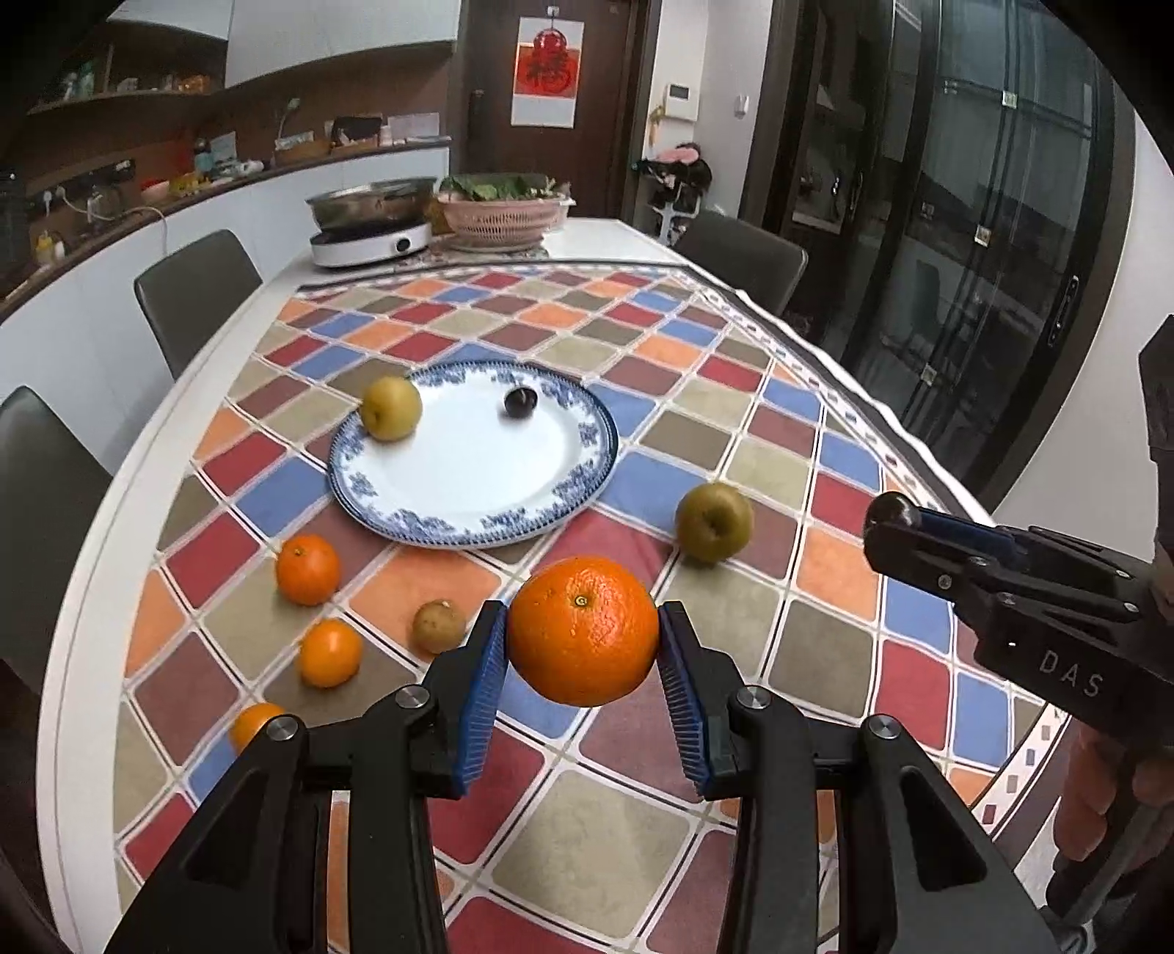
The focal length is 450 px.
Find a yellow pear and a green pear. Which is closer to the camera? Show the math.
Yellow pear: pixel (391, 408), depth ~ 30.5 cm
Green pear: pixel (714, 522), depth ~ 25.5 cm
Compare the depths: 25.5 < 30.5
Answer: green pear
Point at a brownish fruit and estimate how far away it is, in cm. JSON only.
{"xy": [439, 626], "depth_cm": 20.6}
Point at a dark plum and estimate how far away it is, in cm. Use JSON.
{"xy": [519, 402], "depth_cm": 35.0}
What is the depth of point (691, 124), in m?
1.717
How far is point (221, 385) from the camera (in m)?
0.385
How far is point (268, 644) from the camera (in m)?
0.202
